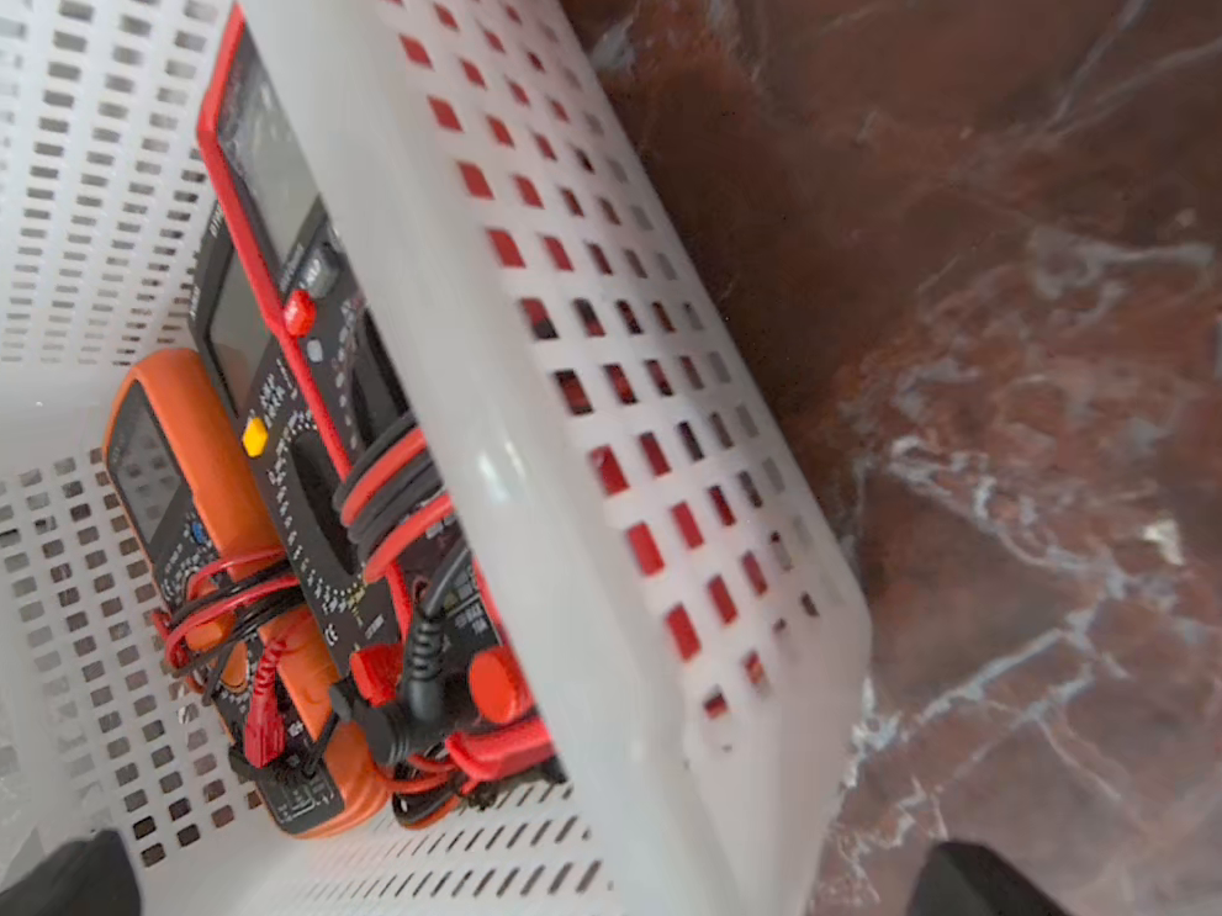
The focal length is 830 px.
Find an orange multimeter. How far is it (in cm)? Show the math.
Location: (236, 625)
Opposite edges: (126, 375), (325, 835)
Apparent span = √((325 − 126)² + (835 − 375)²) = 501 px
Actual span ≈ 16.7 cm
Distance = focal length × actual span / apparent span = 830 × 16.7 / 501 = 27.7 cm
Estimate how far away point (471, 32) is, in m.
0.138
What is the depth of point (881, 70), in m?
0.146
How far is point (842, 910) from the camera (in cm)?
18.7
